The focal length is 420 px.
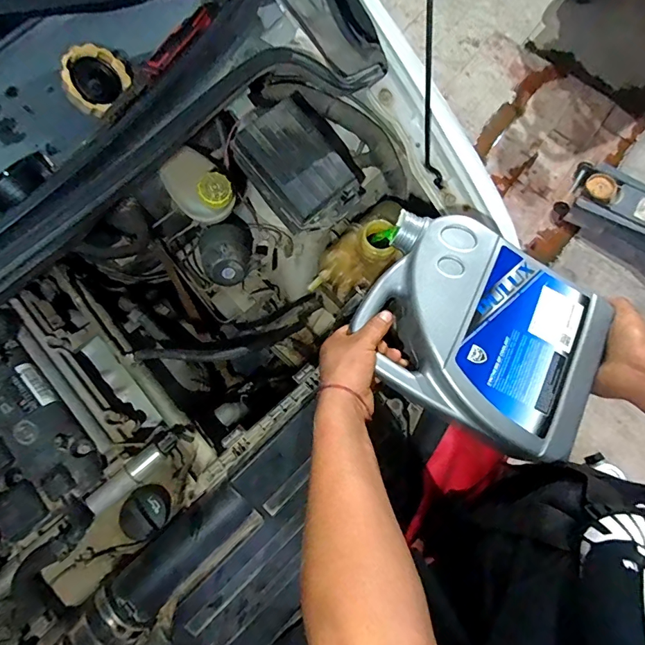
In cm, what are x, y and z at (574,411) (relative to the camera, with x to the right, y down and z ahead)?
(28.5, 10.1, 48.0)

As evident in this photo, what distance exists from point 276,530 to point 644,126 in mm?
2236

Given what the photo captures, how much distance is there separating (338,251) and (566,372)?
0.324 meters

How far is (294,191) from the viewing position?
21.78 inches

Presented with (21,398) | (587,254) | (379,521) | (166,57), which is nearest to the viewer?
(379,521)

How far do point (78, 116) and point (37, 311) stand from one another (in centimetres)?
37.5

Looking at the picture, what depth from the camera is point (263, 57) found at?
479mm

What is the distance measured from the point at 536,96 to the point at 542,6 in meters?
0.492

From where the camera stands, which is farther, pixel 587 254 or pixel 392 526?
pixel 587 254

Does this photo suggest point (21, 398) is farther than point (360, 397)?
Yes

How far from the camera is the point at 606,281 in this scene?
152.4 cm

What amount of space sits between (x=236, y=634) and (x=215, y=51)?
66.4cm

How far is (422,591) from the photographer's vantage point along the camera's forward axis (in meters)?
0.313

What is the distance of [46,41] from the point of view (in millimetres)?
434

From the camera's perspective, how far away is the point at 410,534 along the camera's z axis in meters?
0.525

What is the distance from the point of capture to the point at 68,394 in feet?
1.964

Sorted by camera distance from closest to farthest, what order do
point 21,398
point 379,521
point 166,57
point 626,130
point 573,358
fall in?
1. point 379,521
2. point 166,57
3. point 573,358
4. point 21,398
5. point 626,130

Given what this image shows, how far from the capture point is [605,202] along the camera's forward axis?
1.592m

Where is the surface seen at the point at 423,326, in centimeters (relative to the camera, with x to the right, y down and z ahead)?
(11.5, 0.4, 48.2)

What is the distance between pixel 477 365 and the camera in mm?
470

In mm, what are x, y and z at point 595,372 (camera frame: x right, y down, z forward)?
(318, 58, 495)

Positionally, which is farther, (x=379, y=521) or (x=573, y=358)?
(x=573, y=358)

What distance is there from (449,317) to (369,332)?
0.093 m
